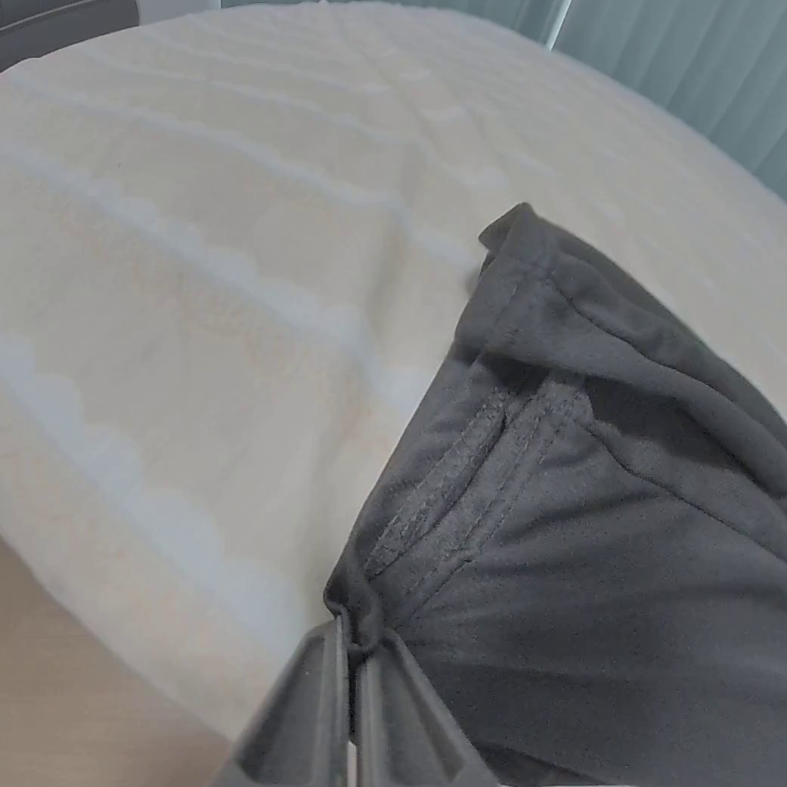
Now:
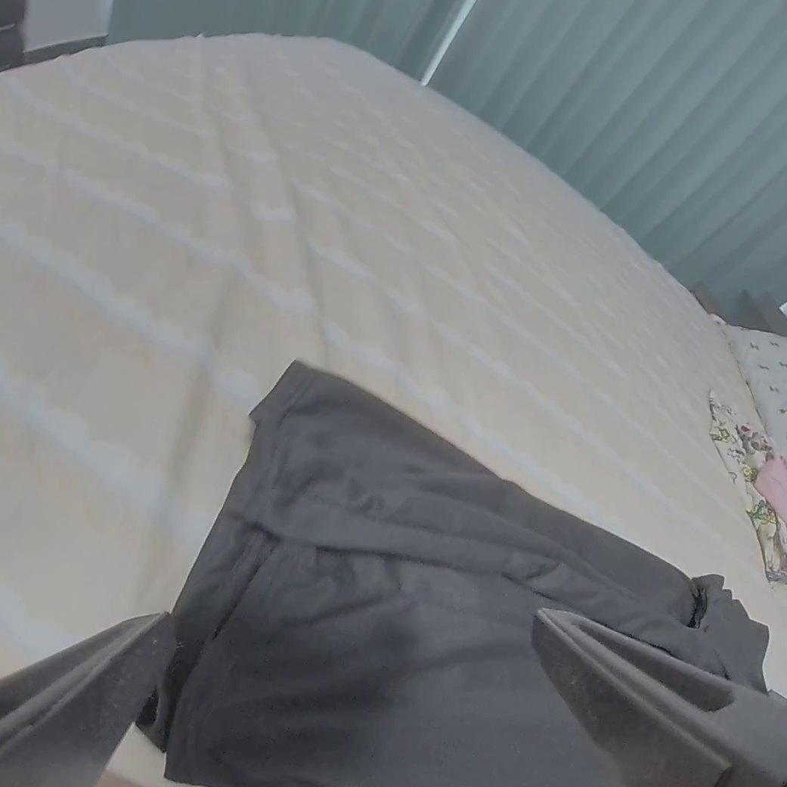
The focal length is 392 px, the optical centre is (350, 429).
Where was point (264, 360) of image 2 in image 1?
[464, 226]
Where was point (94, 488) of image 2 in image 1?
[262, 322]
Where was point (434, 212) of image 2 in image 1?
[601, 139]
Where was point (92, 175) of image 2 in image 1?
[247, 84]
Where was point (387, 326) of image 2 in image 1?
[589, 219]
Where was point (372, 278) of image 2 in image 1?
[561, 178]
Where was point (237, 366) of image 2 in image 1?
[437, 224]
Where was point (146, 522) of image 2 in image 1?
[333, 366]
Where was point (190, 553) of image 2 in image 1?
[396, 410]
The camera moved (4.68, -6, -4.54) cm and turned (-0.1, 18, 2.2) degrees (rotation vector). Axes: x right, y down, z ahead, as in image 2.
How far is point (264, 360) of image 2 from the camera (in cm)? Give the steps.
Same point in image 1: (464, 226)
Lens distortion: too large to triangulate
Estimated depth ≈ 22.6 cm
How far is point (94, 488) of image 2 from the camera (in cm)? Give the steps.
Same point in image 1: (262, 322)
Lens distortion: too large to triangulate
Estimated depth ≈ 15.5 cm
